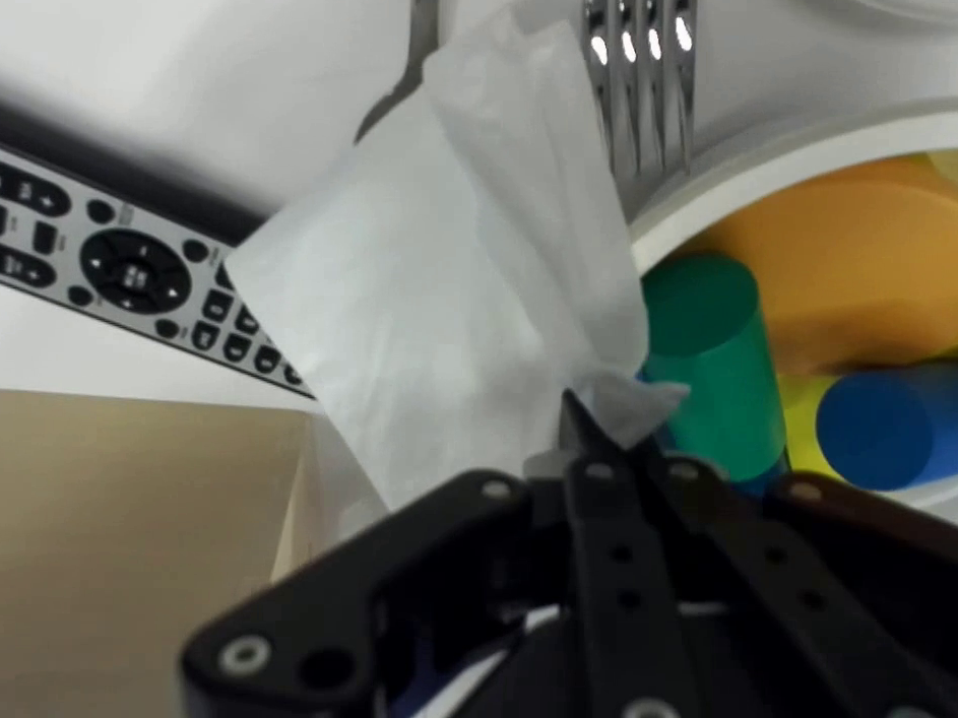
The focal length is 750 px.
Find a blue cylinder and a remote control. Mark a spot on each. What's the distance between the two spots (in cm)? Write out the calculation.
Blue cylinder: pixel (933, 422), depth ≈ 17.6 cm
Remote control: pixel (44, 220), depth ≈ 19.1 cm
Offset in the image plane ≈ 22.4 cm
Depth offset = 19.1 - 17.6 = 1.5 cm
Distance = √(offset in the image plane² + depth offset²) = √(22.4² + 1.5²) = 22.5 cm
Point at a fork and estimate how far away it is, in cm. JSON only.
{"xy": [643, 78], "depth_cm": 18.0}
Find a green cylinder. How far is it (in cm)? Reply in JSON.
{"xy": [718, 363], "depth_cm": 16.7}
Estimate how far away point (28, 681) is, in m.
0.20
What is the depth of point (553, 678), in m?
0.08
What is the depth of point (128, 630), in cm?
21.4
